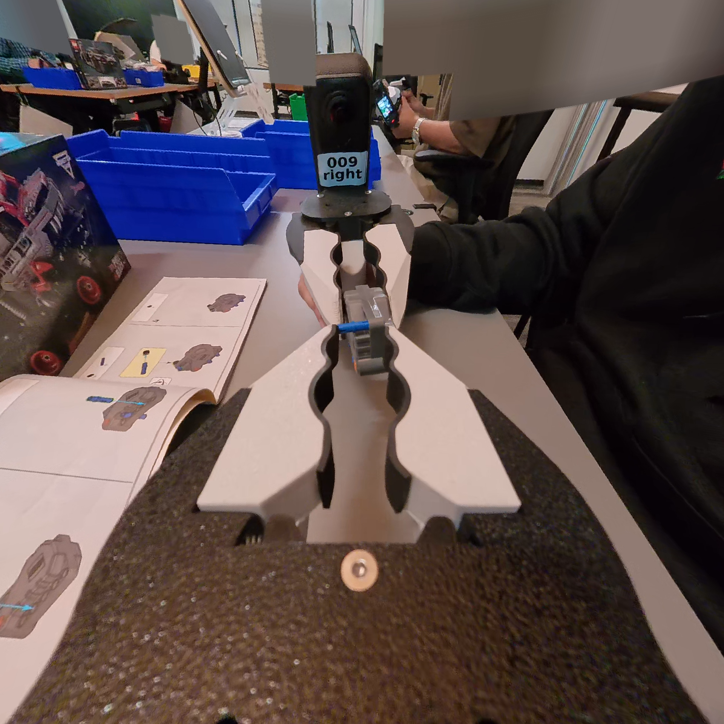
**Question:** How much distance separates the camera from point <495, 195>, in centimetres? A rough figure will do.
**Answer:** The depth is 111 centimetres.

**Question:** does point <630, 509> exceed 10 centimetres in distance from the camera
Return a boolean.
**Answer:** true

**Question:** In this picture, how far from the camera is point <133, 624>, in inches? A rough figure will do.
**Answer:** I'd say 2 inches.

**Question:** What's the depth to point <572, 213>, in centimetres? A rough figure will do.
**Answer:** About 34 centimetres.

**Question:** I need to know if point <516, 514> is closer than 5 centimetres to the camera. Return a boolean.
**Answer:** false

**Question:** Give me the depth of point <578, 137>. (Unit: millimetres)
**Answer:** Point <578, 137> sits about 2983 millimetres away.

